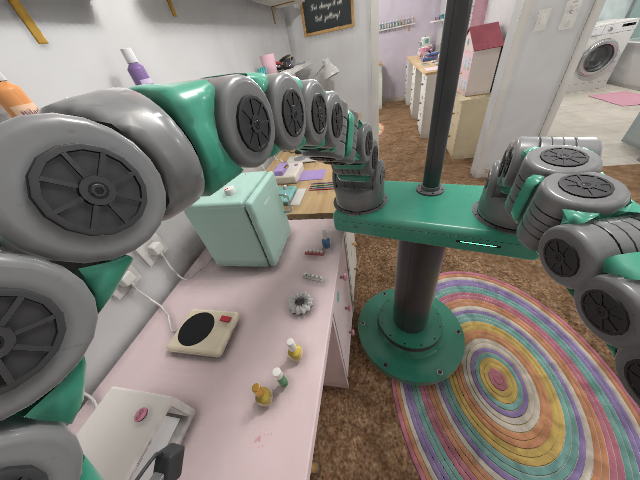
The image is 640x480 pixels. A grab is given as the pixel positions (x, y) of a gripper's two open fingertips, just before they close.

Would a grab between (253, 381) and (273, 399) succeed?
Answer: Yes

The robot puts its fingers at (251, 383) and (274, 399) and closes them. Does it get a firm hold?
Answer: Yes

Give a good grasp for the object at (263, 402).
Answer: [[254, 402], [269, 386]]

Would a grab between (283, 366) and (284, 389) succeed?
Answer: Yes

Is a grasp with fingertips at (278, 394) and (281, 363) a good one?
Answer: Yes

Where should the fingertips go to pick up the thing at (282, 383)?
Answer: [[273, 385], [288, 371]]

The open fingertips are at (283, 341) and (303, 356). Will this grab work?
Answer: Yes

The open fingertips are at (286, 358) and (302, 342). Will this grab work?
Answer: Yes

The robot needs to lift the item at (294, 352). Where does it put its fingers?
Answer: [[282, 352], [305, 347]]

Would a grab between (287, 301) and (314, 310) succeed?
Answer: Yes

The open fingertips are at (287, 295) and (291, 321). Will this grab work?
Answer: No

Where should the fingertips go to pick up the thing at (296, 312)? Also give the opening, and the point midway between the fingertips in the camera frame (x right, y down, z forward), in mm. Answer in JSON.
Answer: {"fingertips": [[286, 303], [315, 309]], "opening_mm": 88, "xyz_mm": [-54, 184, 648]}

